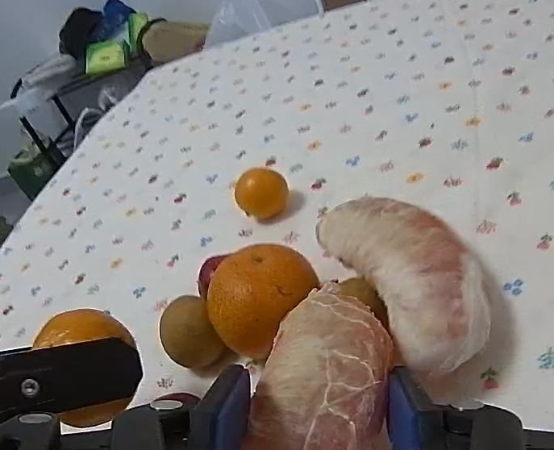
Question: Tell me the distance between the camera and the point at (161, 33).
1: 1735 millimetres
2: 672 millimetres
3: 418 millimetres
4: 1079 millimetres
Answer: 1

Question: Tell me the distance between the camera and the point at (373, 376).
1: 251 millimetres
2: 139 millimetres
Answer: 2

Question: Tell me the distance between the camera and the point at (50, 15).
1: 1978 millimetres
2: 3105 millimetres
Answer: 1

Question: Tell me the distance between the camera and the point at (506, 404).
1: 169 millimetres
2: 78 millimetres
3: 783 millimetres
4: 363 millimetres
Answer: 1

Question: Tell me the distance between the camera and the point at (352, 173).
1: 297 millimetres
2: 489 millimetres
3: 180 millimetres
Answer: 1

